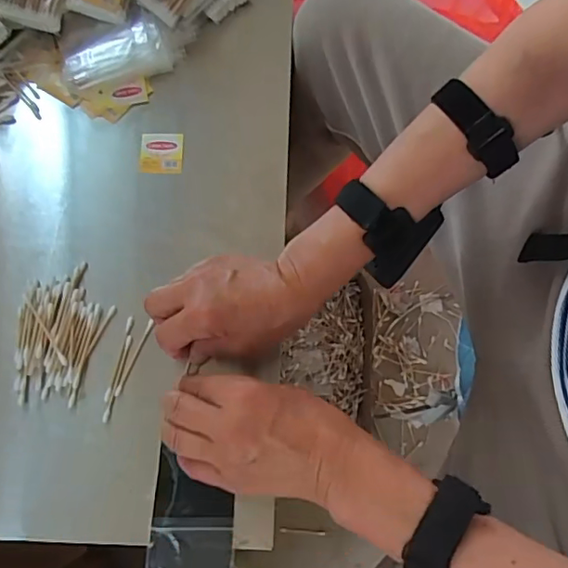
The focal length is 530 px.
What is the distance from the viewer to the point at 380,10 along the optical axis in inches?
18.79

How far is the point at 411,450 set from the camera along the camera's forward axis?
861 millimetres

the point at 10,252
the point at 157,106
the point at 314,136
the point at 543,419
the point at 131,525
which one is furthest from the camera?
the point at 314,136

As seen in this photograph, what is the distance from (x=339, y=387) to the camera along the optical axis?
85.0 centimetres

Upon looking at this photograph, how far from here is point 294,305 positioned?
1.233 ft

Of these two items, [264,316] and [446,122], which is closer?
[446,122]

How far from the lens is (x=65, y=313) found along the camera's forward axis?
0.447 meters

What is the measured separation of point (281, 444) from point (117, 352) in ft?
0.590

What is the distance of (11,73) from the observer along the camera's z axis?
51.7 centimetres

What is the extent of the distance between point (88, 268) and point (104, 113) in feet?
0.519

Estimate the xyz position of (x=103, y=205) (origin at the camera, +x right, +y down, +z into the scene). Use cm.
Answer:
(-16.5, -7.2, 48.4)

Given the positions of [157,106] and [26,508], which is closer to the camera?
[26,508]

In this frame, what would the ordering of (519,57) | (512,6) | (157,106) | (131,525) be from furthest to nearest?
1. (512,6)
2. (157,106)
3. (131,525)
4. (519,57)

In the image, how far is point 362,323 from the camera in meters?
0.891

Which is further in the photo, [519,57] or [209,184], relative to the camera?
[209,184]

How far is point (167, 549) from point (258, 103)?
1.355ft

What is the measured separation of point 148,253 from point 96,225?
0.055m

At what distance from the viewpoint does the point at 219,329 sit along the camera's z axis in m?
0.375

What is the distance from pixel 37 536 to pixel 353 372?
1.822 ft

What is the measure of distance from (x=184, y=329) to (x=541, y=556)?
0.260m

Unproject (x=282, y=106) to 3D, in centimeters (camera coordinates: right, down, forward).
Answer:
(-0.1, -18.2, 54.1)

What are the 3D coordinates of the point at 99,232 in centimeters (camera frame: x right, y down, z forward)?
(-16.6, -4.6, 47.6)

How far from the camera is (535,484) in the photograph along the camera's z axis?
35.5cm
